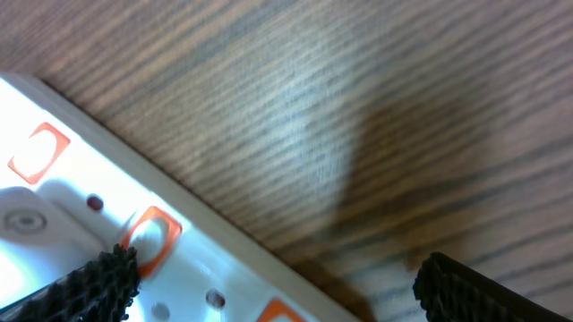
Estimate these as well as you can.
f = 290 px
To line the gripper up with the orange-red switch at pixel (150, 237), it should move 46 mm to the left and 4 mm up.
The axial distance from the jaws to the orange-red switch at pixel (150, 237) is 9 mm.
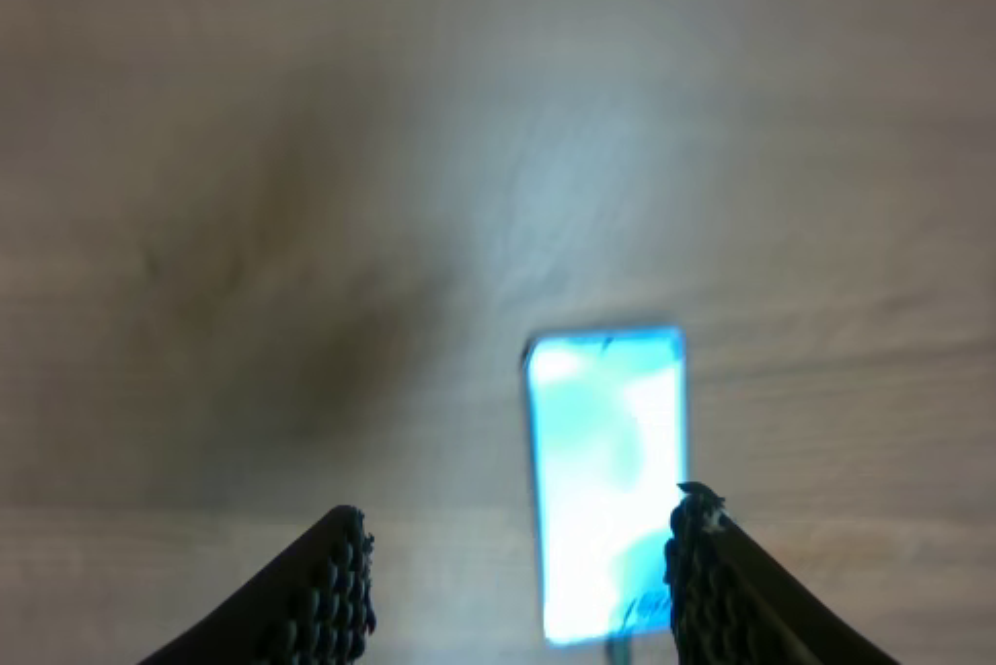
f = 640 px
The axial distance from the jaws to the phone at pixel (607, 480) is 170 mm.
